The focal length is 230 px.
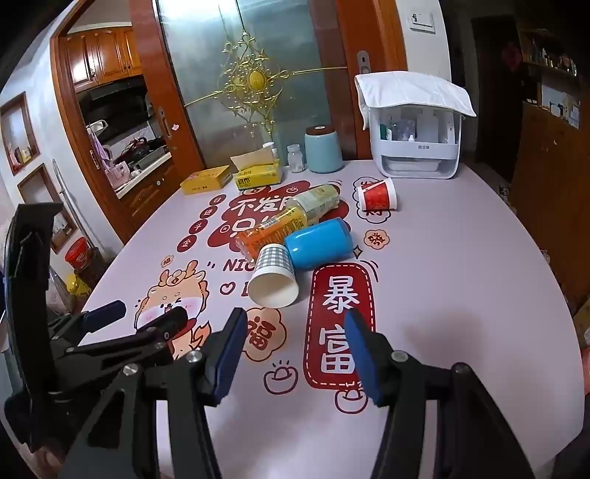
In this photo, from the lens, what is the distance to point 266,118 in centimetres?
67.5

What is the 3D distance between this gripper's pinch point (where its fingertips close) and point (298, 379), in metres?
0.171

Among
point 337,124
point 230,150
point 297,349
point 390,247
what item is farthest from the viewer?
point 230,150

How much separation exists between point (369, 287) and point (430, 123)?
479 millimetres

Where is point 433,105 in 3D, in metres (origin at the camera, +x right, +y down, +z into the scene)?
(0.316, -0.341, 0.362)

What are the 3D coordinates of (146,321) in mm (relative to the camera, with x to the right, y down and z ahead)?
(-289, 131, 355)

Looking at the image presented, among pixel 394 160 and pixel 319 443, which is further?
pixel 394 160

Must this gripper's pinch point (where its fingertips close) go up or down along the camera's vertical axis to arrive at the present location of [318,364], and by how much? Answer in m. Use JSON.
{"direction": "down", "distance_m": 0.104}

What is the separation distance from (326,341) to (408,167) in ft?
1.687

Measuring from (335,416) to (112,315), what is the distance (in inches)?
10.37

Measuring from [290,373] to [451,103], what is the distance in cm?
64.5

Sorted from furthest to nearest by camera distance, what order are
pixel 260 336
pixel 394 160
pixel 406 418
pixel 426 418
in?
pixel 394 160 > pixel 260 336 > pixel 426 418 > pixel 406 418

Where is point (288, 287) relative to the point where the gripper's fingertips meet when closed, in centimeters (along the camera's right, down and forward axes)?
(-1.1, 1.2, 18.6)

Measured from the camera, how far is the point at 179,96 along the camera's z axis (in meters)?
0.610

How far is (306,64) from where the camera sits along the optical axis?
1.741ft

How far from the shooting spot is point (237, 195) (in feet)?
2.134

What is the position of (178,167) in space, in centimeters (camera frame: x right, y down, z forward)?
(-51.3, -38.0, 84.2)

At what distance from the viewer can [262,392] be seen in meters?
0.243

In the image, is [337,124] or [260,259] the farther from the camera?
[337,124]

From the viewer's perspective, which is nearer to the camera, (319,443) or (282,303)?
(319,443)

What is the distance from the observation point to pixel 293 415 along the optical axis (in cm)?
21.7

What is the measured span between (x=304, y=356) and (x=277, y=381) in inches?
1.92

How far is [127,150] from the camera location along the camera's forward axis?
130.1cm

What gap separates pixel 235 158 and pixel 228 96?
279mm

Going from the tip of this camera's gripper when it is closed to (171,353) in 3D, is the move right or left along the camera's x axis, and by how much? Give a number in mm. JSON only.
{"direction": "left", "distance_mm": 68}

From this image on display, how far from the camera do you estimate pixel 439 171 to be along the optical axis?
526 mm

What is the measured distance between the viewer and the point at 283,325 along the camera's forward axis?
313mm
